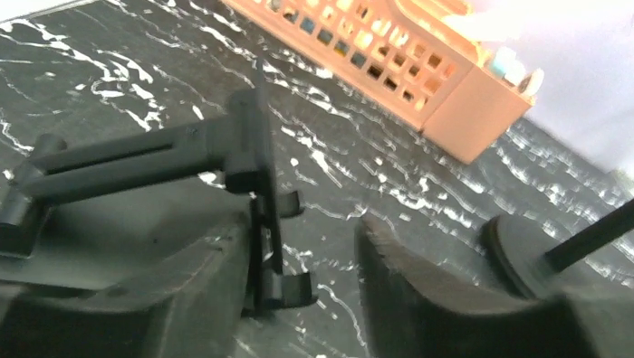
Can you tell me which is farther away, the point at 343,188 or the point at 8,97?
The point at 343,188
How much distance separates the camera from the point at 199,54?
Approx. 31.3 cm
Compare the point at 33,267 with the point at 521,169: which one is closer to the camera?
The point at 33,267
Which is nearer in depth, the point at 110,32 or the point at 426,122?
The point at 110,32
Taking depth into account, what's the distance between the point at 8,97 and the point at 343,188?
Approx. 20.9 cm
